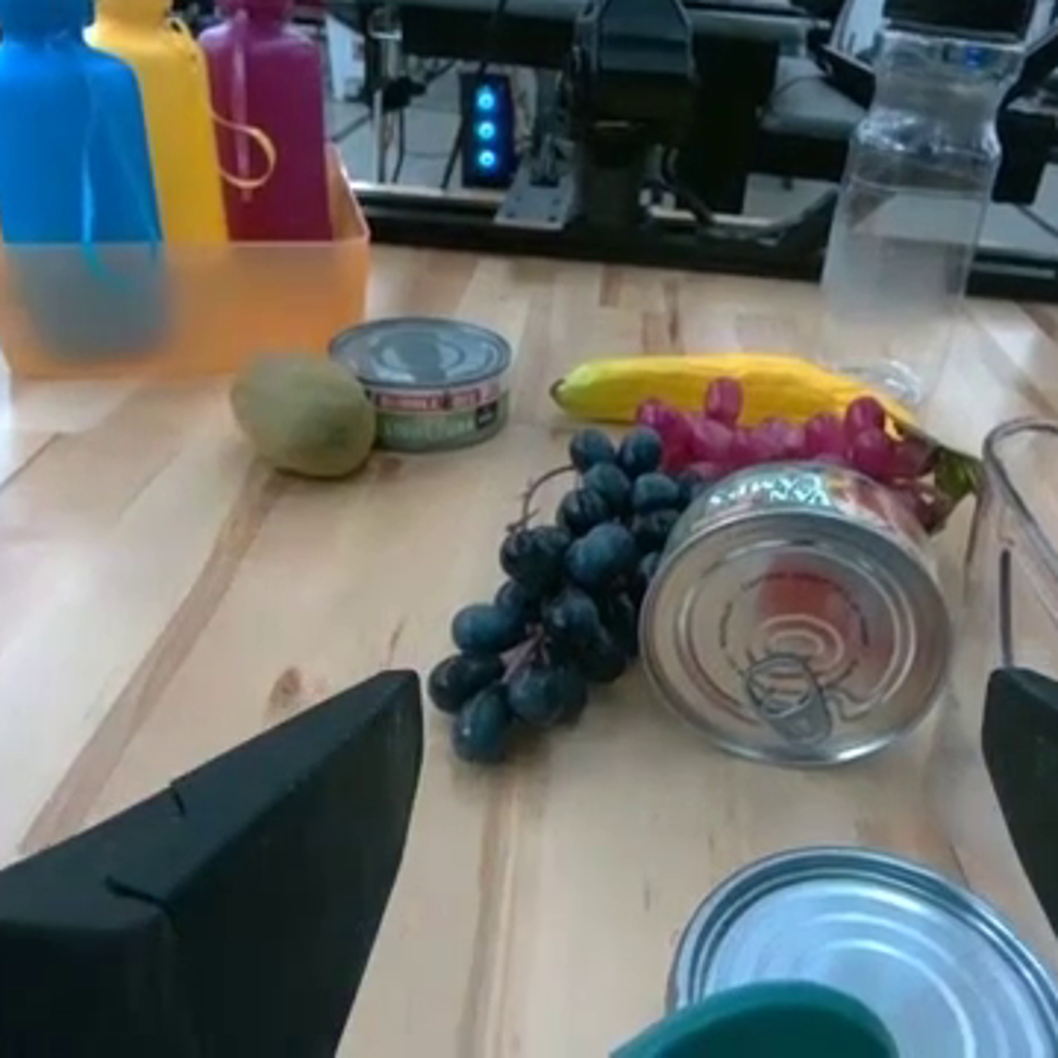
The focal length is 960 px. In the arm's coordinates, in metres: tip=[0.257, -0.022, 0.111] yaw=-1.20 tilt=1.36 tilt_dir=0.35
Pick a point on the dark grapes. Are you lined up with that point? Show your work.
Dark grapes: pixel (553, 589)
Spot straight below the gripper: below the picture
Error right in the picture ≈ -0.023 m
Error up in the picture ≈ 0.161 m
Picture right, in the arm's axes = (cos(yaw), sin(yaw)) = (cos(-1.20), sin(-1.20)) = (0.362, -0.932)
Picture up, in the arm's axes = (-sin(yaw), cos(yaw)) = (0.932, 0.362)
Move = error right × picture right + error up × picture up = -0.023 × (0.362, -0.932) + 0.161 × (0.932, 0.362) = (0.142, 0.080) m
New position = tip + move = (0.257, -0.022) + (0.142, 0.080) = (0.399, 0.058) m
Distance to move = √(0.142² + 0.080²) = 0.163 m
Lined up (within 0.02 m)? 0.163 ≥ 0.02, so no
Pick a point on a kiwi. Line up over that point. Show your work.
Kiwi: pixel (310, 418)
Spot straight below the gripper: below the picture
Error right in the picture ≈ -0.127 m
Error up in the picture ≈ 0.264 m
Picture right, in the arm's axes = (cos(yaw), sin(yaw)) = (cos(-1.20), sin(-1.20)) = (0.362, -0.932)
Picture up, in the arm's axes = (-sin(yaw), cos(yaw)) = (0.932, 0.362)
Move = error right × picture right + error up × picture up = -0.127 × (0.362, -0.932) + 0.264 × (0.932, 0.362) = (0.200, 0.214) m
New position = tip + move = (0.257, -0.022) + (0.200, 0.214) = (0.457, 0.192) m
Distance to move = √(0.200² + 0.214²) = 0.293 m
Already lined up (within 0.02 m)? 0.293 ≥ 0.02, so no
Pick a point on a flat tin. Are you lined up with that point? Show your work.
Flat tin: pixel (421, 380)
Spot straight below the gripper: below the picture
Error right in the picture ≈ -0.089 m
Error up in the picture ≈ 0.304 m
Picture right, in the arm's axes = (cos(yaw), sin(yaw)) = (cos(-1.20), sin(-1.20)) = (0.362, -0.932)
Picture up, in the arm's axes = (-sin(yaw), cos(yaw)) = (0.932, 0.362)
Move = error right × picture right + error up × picture up = -0.089 × (0.362, -0.932) + 0.304 × (0.932, 0.362) = (0.251, 0.193) m
New position = tip + move = (0.257, -0.022) + (0.251, 0.193) = (0.508, 0.171) m
Distance to move = √(0.251² + 0.193²) = 0.317 m
Lined up (within 0.02 m)? 0.317 ≥ 0.02, so no
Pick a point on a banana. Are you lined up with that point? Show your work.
Banana: pixel (786, 386)
Spot straight below the gripper: below the picture
Error right in the picture ≈ 0.077 m
Error up in the picture ≈ 0.341 m
Picture right, in the arm's axes = (cos(yaw), sin(yaw)) = (cos(-1.20), sin(-1.20)) = (0.362, -0.932)
Picture up, in the arm's axes = (-sin(yaw), cos(yaw)) = (0.932, 0.362)
Move = error right × picture right + error up × picture up = 0.077 × (0.362, -0.932) + 0.341 × (0.932, 0.362) = (0.346, 0.052) m
New position = tip + move = (0.257, -0.022) + (0.346, 0.052) = (0.603, 0.030) m
Distance to move = √(0.346² + 0.052²) = 0.350 m
Lined up (within 0.02 m)? 0.350 ≥ 0.02, so no
